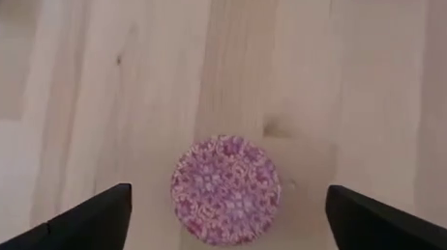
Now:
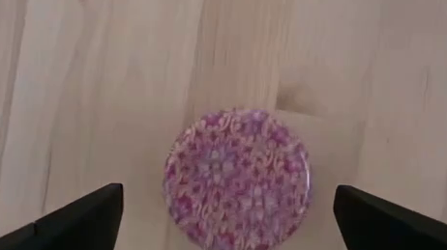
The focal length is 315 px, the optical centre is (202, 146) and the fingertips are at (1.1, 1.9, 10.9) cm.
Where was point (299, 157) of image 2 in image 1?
[268, 169]
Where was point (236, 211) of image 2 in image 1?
[223, 211]
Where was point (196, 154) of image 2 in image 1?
[193, 170]
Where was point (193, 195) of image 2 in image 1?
[192, 199]
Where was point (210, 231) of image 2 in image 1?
[204, 226]
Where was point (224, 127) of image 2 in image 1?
[212, 149]
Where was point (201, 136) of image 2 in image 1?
[196, 156]
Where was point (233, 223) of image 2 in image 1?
[221, 220]
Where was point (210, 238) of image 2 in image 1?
[204, 232]
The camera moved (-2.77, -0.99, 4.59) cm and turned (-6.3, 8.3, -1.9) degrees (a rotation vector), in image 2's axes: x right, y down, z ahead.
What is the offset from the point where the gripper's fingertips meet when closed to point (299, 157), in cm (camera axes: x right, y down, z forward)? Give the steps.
Match in image 1: (268, 169)
Lens distortion: small
Corrected for the turn = (268, 169) rotated by (6.3, -8.3, 1.9) degrees = (221, 136)
Shift in x = 221 - 299 = -78 px
Pixels from centre = 221 - 202 = 19 px
Depth = (focal length * move right - pixels from centre * move ahead) / shift = (315 * (-2.77) - 19 * 4.59) / (-78) = (-872.55 - 87.21) / (-78) = -959.76 / (-78) = 12.3 cm
Right of the camera = (x - centre x) * depth / focal length = (299 - 202) * 12.3 / 315 = 3.8 cm
Down from the camera = (y - centre y) * depth / focal length = (157 - 146) * 12.3 / 315 = 0.4 cm
From the fingertips = (right, down, depth) - fingertips = (3.8, 0.4, 12.3) - (1.1, 1.9, 10.9) = (2.7, -1.5, 1.4) cm
Between the fingers? no
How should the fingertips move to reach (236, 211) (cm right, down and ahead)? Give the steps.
Match in image 1: (223, 211)
Lens distortion: small
Corrected for the turn = (223, 211) rotated by (6.3, -8.3, 1.9) degrees = (176, 175)
Shift in x = 176 - 236 = -60 px
Pixels from centre = 176 - 202 = -26 px
Depth = (focal length * move right - pixels from centre * move ahead) / shift = (315 * (-2.77) - (-26) * 4.59) / (-60) = (-872.55 - (-119.34)) / (-60) = -753.21 / (-60) = 12.6 cm
Right of the camera = (x - centre x) * depth / focal length = (236 - 202) * 12.6 / 315 = 1.4 cm
Down from the camera = (y - centre y) * depth / focal length = (211 - 146) * 12.6 / 315 = 2.6 cm
From the fingertips = (right, down, depth) - fingertips = (1.4, 2.6, 12.6) - (1.1, 1.9, 10.9) = (0.3, 0.7, 1.7) cm
Between the fingers? maybe
